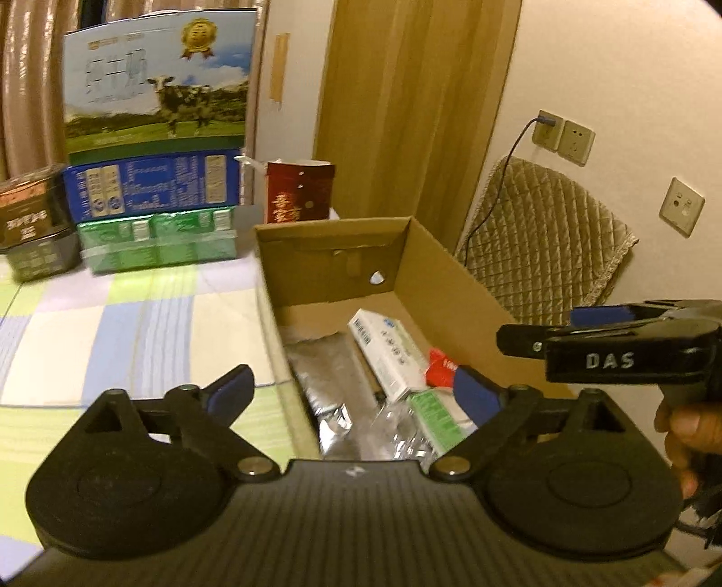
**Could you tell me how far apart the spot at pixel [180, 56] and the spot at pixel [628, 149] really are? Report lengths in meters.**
0.789

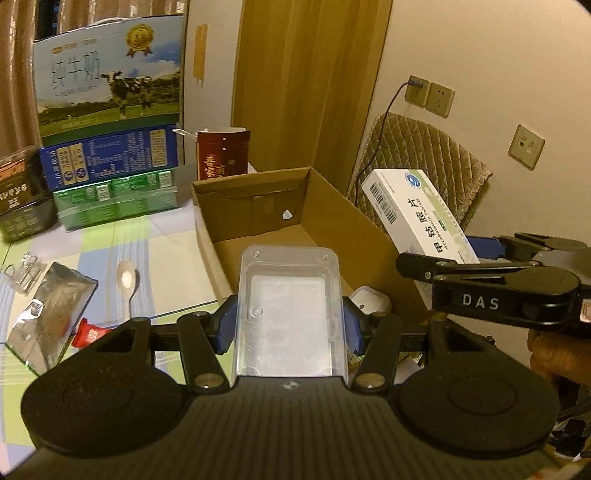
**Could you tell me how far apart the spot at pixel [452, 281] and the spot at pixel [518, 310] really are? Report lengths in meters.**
0.047

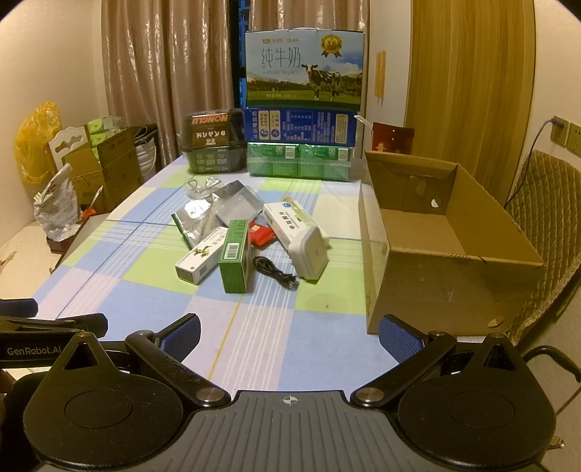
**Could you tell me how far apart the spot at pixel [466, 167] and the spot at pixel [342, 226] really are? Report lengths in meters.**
0.617

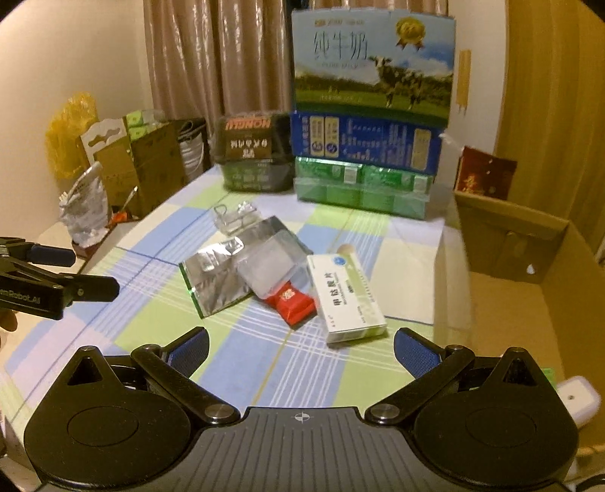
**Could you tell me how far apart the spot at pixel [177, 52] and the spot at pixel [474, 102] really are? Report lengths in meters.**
1.667

